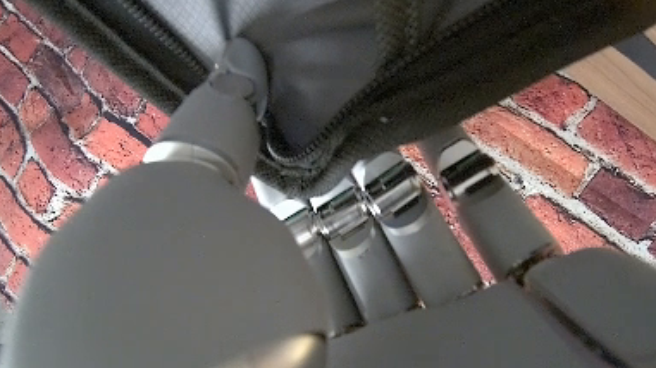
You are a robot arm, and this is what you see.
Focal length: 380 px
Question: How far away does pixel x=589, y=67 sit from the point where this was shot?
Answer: 17.8 inches

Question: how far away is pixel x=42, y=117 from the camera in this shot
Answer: 27.5 inches

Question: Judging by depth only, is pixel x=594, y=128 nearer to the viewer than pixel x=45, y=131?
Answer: yes

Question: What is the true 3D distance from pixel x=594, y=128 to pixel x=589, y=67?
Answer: 2.9 inches

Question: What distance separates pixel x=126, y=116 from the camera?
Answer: 24.2 inches

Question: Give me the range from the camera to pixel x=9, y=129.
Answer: 28.4 inches

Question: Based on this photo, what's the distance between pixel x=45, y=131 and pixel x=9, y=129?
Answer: 4.0 inches

